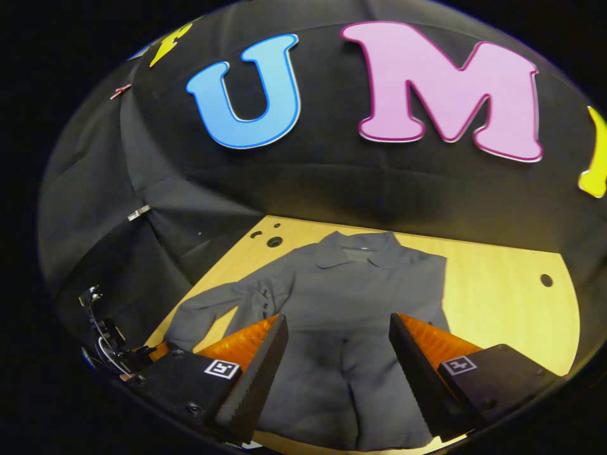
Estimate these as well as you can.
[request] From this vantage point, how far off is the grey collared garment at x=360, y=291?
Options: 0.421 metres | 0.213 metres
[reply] 0.421 metres
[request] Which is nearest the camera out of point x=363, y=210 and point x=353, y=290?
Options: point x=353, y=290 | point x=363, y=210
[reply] point x=353, y=290
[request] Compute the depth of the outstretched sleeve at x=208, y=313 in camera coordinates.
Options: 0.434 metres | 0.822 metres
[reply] 0.434 metres
